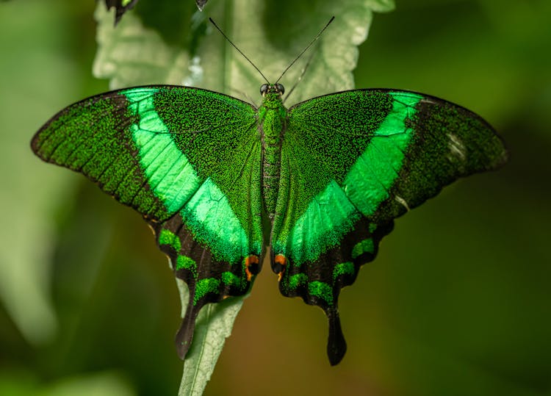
How much distance separates the camera from the butterfly at (x=269, y=178)?
Answer: about 16.8 cm
Tell me how far into the scene the point at (x=441, y=21) sits, measured from the camera.
Answer: about 21.4 cm
Looking at this photo, what's the depth of the point at (x=420, y=156)?
Answer: about 16.0 cm
Need depth of the point at (x=214, y=278) from the camera.
Answer: about 15.9 cm
How far does the camera sit from the point at (x=123, y=113)?
Answer: about 16.3 cm
